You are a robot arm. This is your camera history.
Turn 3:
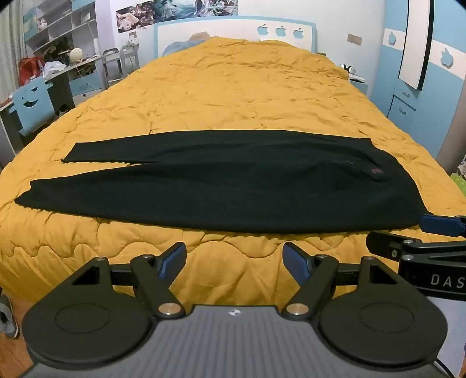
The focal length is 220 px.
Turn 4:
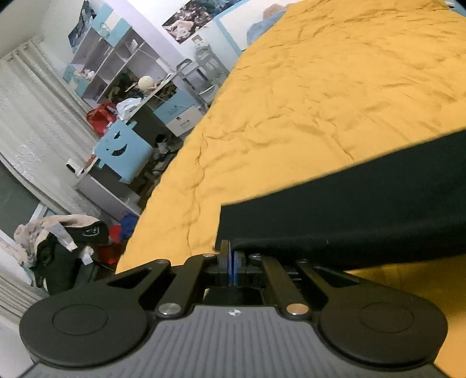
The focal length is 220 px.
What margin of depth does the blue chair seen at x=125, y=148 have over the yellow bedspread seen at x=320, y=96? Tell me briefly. 109.5 cm farther.
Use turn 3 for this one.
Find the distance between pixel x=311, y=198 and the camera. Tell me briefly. About 35.0 cm from the camera.
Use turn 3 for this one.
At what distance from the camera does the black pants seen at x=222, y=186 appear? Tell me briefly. Roughly 37.4 cm.
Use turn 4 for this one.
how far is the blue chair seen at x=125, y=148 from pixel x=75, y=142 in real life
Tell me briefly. 92.0 cm or so.
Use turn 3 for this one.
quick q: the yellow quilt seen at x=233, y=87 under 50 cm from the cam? no
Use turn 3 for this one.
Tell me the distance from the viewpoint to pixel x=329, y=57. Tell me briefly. Around 170.4 cm.
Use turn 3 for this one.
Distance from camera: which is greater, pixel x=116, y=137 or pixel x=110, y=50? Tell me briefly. Probably pixel x=110, y=50.
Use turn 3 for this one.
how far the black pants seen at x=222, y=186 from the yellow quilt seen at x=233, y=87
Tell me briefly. 70.9 cm
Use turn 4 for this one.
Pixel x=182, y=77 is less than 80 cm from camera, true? no
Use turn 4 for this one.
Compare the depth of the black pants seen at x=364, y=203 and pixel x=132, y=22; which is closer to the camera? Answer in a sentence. That's the black pants seen at x=364, y=203.
